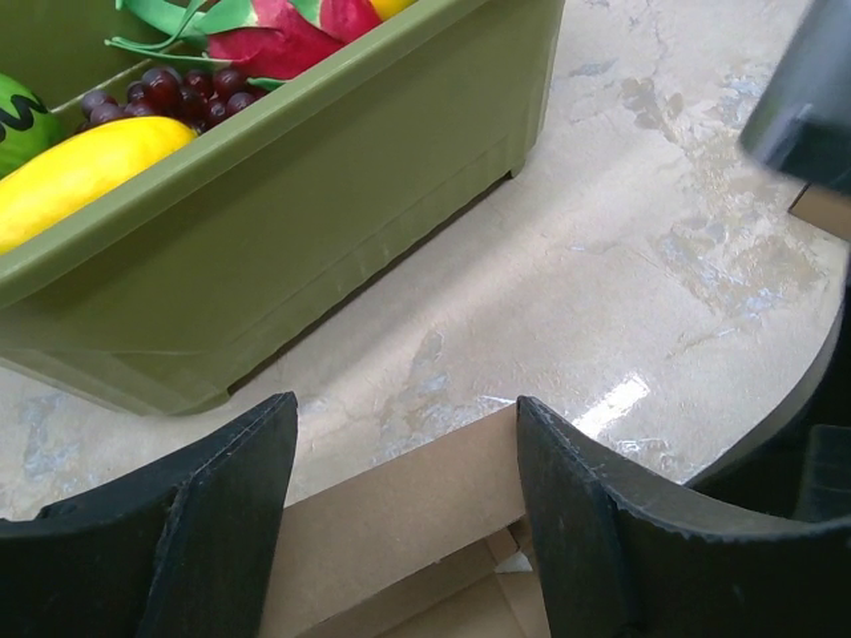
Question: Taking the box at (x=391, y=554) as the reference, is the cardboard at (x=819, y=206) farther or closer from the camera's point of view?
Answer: farther

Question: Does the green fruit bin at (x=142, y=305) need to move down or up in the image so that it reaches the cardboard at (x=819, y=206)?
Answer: up

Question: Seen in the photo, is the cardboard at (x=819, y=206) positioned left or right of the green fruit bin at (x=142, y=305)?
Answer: right

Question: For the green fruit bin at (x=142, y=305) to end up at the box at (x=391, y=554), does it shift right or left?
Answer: right

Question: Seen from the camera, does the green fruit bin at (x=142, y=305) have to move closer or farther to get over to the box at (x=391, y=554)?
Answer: closer

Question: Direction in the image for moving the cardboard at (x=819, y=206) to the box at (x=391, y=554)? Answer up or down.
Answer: down

